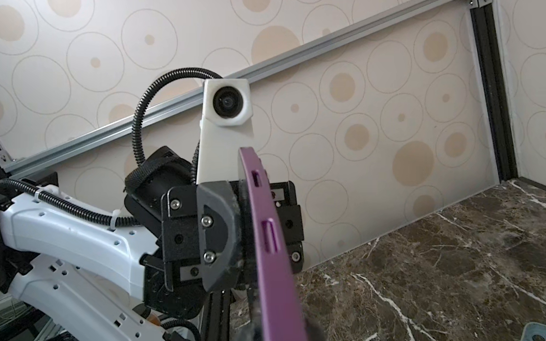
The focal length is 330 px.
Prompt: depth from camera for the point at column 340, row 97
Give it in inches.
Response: roughly 27.4 inches

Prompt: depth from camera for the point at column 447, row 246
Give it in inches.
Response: roughly 24.6 inches

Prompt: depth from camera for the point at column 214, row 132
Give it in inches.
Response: roughly 9.4 inches

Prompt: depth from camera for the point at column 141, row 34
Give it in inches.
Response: roughly 24.8 inches

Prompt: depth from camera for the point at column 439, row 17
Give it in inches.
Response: roughly 26.5 inches

